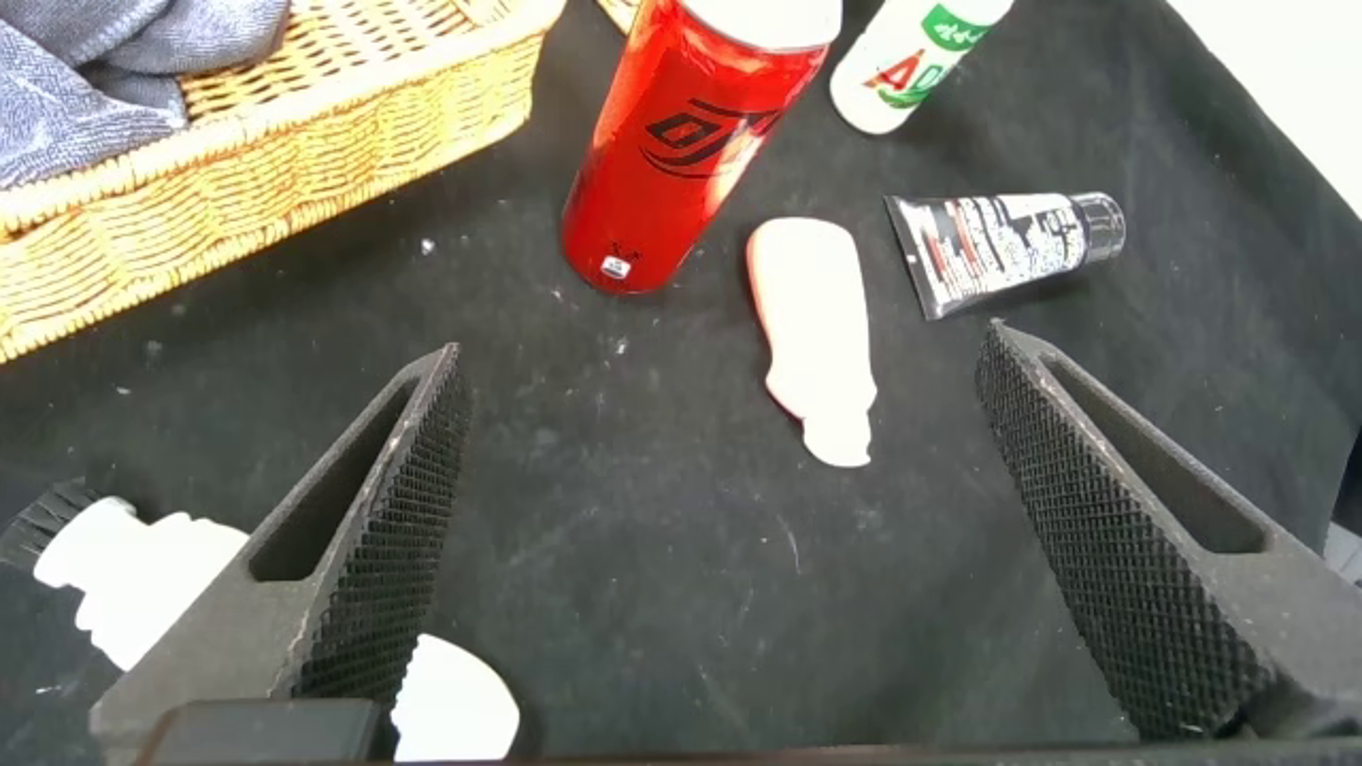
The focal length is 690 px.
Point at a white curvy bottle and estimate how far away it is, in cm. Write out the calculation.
Pixel: (801, 247)
Opposite edges: (796, 218), (835, 464)
Apparent size = sqrt((835 - 796)**2 + (464 - 218)**2) = 249 px
Actual size ~ 11.6 cm
Depth = focal length * actual size / apparent size = 690 * 11.6 / 249 = 32.1 cm
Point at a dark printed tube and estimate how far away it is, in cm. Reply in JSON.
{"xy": [986, 243], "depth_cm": 37.6}
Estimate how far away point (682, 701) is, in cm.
25.1
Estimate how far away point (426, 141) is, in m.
0.274
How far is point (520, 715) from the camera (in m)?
0.231
